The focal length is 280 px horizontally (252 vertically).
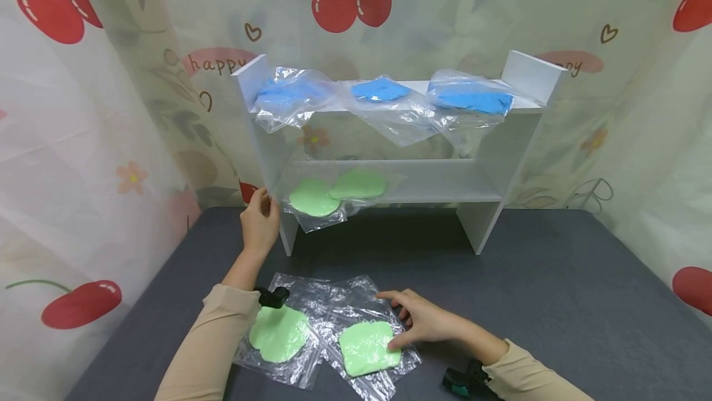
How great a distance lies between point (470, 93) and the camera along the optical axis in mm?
359

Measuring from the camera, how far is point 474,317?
0.48 metres

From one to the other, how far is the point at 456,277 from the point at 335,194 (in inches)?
12.13

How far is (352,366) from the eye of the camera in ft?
1.36

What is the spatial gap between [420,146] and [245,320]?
511 mm

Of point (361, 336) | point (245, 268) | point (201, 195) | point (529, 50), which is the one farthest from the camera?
point (201, 195)

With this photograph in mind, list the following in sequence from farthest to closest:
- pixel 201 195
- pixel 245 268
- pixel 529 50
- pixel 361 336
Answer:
pixel 201 195 > pixel 529 50 > pixel 361 336 > pixel 245 268

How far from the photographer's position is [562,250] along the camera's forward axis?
61.1 cm

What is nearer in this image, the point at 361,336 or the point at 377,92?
the point at 377,92

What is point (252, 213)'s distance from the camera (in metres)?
0.43

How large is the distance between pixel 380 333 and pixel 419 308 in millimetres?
90

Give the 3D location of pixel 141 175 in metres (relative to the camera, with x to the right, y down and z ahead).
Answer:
(-0.399, -0.051, 0.515)

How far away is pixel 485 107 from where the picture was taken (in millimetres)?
344

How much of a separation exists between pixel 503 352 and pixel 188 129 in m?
0.78

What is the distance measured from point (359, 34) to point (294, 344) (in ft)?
2.00

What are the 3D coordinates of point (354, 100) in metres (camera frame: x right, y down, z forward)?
(0.000, -0.153, 0.381)

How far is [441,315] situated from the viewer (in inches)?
15.51

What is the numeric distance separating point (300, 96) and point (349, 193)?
192 mm

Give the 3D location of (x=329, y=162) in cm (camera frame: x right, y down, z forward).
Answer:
(-5.2, -8.8, 57.1)

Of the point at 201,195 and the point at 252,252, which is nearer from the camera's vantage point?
the point at 252,252

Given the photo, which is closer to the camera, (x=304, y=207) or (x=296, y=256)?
(x=304, y=207)

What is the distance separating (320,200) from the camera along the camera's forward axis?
47.2cm

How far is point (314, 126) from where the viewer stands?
23.87 inches
